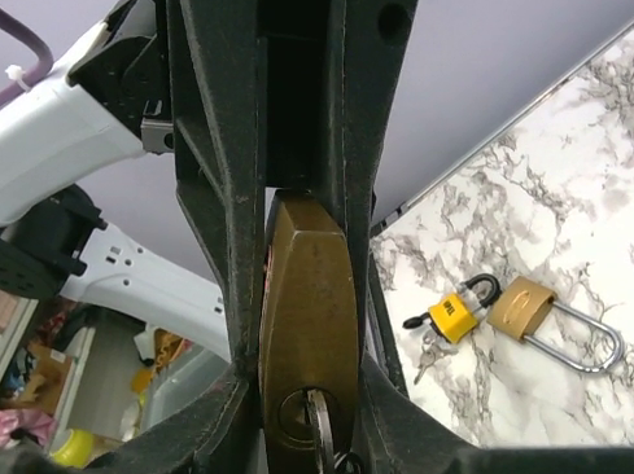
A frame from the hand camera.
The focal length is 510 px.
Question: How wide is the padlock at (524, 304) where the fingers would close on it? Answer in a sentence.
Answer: The breadth of the padlock at (524, 304) is about 4.7 centimeters.

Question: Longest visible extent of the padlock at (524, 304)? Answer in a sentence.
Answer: In the real world, the longest dimension of the padlock at (524, 304) is about 12.3 centimeters.

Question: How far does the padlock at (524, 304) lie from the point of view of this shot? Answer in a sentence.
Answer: The camera sees the padlock at (524, 304) at a depth of 47.5 centimeters.

